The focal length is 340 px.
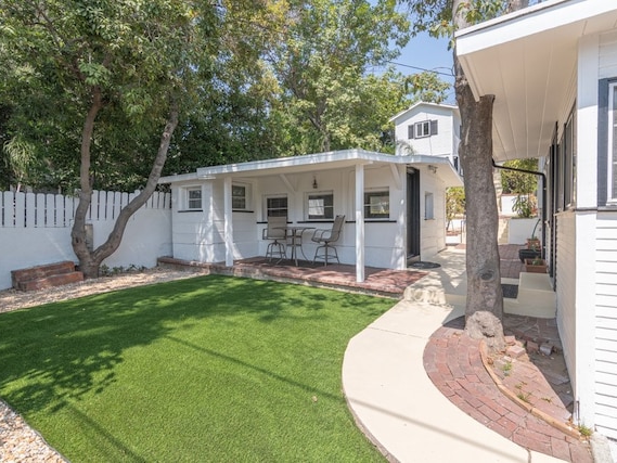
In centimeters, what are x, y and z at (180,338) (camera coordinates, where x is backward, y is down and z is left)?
(-373, 118, 140)

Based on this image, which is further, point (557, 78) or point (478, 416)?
point (557, 78)

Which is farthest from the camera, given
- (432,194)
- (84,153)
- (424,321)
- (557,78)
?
(432,194)

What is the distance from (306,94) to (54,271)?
1212 centimetres

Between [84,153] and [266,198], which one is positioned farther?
[266,198]

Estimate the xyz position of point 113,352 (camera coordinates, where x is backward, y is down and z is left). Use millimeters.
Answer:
(-3396, 1206, 1931)

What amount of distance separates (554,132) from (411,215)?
3.43 metres

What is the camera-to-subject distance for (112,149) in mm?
9672

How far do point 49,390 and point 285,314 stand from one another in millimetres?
2547

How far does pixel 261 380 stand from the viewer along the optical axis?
9.24 ft

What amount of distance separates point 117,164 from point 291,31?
8149 millimetres

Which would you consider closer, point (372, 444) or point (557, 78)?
point (372, 444)

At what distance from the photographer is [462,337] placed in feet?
11.7

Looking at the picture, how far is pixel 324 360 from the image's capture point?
3.19m

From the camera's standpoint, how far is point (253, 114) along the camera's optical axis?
38.7 ft

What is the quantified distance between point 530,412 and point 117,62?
751 cm

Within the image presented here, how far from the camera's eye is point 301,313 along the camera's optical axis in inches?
182

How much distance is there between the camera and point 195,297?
5.62m

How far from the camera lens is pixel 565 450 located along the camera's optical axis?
6.32 ft

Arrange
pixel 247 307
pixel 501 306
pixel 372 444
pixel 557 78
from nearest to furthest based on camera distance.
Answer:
pixel 372 444
pixel 557 78
pixel 501 306
pixel 247 307

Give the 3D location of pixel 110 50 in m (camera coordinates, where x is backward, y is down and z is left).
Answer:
(-5.72, -3.02, 3.30)

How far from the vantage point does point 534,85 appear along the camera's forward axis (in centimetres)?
309

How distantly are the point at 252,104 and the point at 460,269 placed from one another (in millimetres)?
8675
